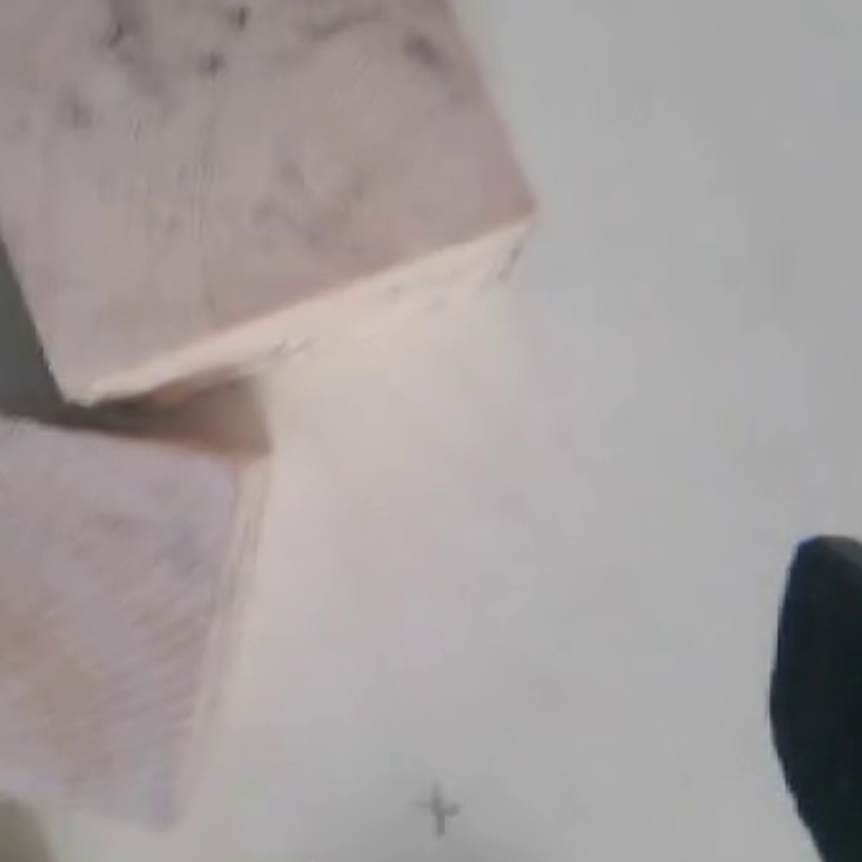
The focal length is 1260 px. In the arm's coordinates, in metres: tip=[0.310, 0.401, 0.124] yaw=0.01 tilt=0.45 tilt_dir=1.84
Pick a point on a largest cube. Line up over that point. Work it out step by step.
Largest cube: at (218, 95)
Spot straight below the gripper: (379, 498)
Gap right in the picture: about -0.021 m
Gap up in the picture: about 0.065 m
Picture right, in the arm's axes = (cos(yaw), sin(yaw)) = (cos(0.01), sin(0.01)) = (1.000, 0.010)
Picture up, in the arm's axes = (-sin(yaw), cos(yaw)) = (-0.010, 1.000)
Move = gap right * picture right + gap up * picture up = -0.021 * (1.000, 0.010) + 0.065 * (-0.010, 1.000) = (-0.022, 0.065) m
Target = tip + move = (0.310, 0.401) + (-0.022, 0.065) = (0.288, 0.466) m
Length of the move = sqrt((-0.022)^2 + 0.065^2) = 0.069 m
Lined up to begin with (within 0.02 m)? 0.069 >= 0.02, so no
